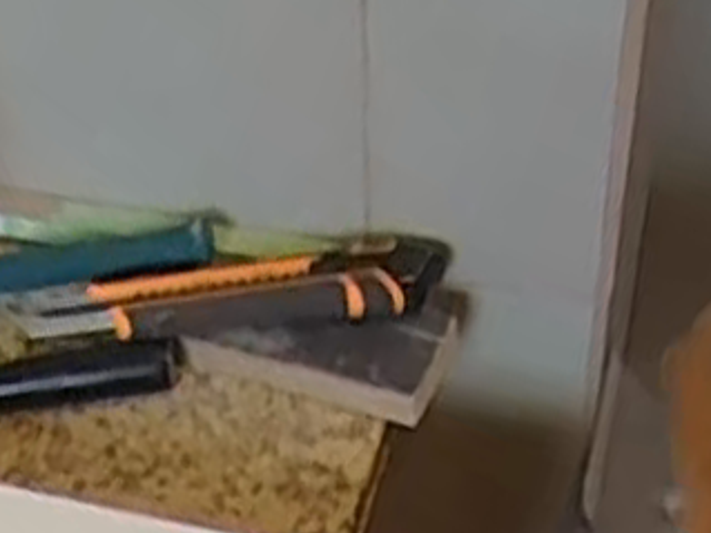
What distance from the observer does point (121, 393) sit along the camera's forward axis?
706mm

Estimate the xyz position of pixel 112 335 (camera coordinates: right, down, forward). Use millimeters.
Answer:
(-112, 32, 703)

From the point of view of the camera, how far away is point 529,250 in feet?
3.496

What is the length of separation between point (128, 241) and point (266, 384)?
0.369ft

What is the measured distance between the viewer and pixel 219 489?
672 mm

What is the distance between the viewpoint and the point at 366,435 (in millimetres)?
688

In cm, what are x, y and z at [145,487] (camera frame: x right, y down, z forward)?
(-9.2, 9.7, 67.2)

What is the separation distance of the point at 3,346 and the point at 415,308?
19.9 centimetres

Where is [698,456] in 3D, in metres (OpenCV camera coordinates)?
(0.107, 0.059, 0.466)

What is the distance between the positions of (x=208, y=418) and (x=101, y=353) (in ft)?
0.190

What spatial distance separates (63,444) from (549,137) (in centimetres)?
40.1

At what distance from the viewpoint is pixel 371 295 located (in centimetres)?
71.8

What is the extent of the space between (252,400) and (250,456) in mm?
33

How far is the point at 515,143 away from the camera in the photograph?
0.974m

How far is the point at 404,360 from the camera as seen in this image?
2.302ft

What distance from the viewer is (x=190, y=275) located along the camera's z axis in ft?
2.387

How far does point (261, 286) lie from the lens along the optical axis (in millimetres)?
723

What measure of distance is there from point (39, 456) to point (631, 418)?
0.367 meters
